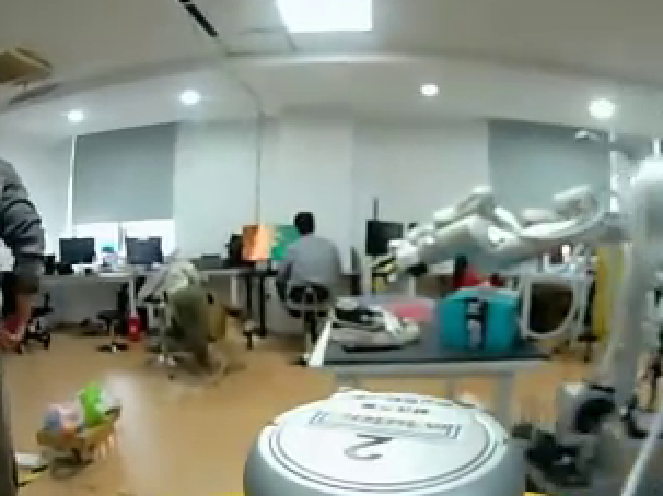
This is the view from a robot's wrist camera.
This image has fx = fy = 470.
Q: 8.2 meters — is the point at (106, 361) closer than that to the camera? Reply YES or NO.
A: YES
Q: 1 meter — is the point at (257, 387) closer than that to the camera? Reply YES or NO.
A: NO
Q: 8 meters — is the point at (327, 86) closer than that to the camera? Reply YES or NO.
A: YES
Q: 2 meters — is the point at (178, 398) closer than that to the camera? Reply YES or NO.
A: NO
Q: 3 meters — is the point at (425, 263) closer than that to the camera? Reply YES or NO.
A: YES
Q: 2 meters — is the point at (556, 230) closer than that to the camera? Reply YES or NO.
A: YES
